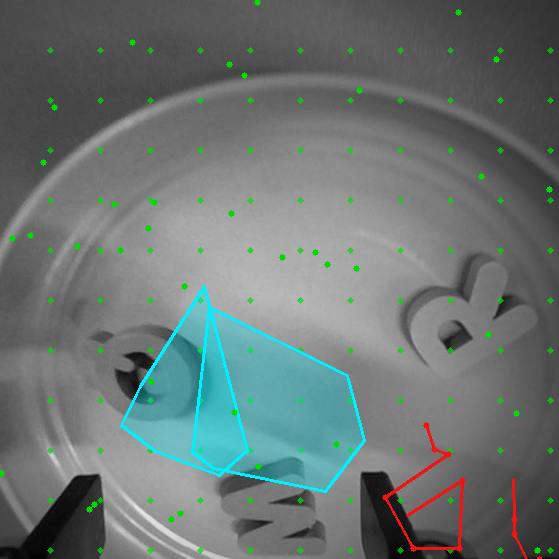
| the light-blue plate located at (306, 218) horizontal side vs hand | right |
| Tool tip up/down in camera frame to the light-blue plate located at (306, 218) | up |
